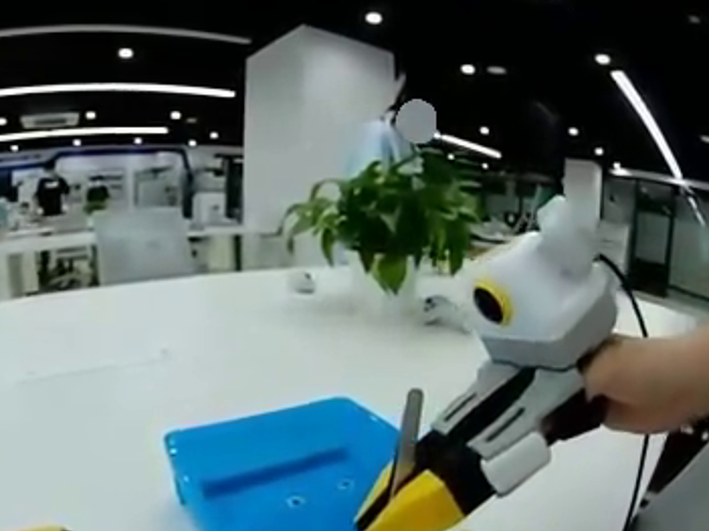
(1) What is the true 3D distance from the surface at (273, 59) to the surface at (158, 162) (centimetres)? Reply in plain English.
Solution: The 3D distance between the surface at (273, 59) and the surface at (158, 162) comes to 217.4 cm.
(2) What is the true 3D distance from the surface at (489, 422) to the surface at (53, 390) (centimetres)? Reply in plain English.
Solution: The 3D distance between the surface at (489, 422) and the surface at (53, 390) comes to 47.8 cm.
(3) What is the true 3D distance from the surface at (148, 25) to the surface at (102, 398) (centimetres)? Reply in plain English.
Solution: The 3D distance between the surface at (148, 25) and the surface at (102, 398) comes to 374.7 cm.
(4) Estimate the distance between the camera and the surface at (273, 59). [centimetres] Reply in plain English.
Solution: Looking through the camera, the surface at (273, 59) is about 333.6 cm away.
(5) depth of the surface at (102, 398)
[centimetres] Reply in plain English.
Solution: The surface at (102, 398) lies at roughly 40.6 cm from the camera.
